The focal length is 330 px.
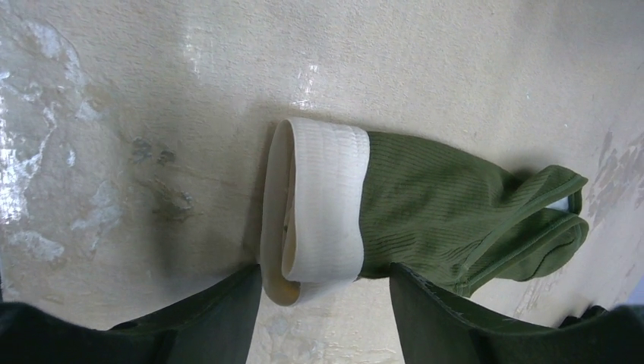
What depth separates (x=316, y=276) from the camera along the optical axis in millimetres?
114

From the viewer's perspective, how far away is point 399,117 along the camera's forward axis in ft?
0.512

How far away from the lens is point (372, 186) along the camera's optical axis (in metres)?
0.135

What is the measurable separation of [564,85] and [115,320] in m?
0.275

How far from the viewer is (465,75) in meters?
0.165

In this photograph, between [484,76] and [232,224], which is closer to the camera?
[232,224]

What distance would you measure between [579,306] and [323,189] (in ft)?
1.498

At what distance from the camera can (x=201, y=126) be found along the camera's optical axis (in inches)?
4.58

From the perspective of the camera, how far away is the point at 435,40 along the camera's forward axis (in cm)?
14.9

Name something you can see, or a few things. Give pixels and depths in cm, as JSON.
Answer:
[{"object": "table", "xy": [152, 91], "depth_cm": 10.5}]

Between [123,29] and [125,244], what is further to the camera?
[125,244]

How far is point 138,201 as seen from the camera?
0.382ft

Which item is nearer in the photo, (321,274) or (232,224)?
(321,274)

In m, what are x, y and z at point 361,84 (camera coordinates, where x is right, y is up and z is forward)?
(0.014, 0.043, 0.140)

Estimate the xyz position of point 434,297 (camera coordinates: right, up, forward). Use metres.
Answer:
(0.031, -0.032, 0.094)

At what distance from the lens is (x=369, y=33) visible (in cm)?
13.2

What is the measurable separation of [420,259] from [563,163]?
16.3 cm

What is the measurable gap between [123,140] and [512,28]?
185 millimetres
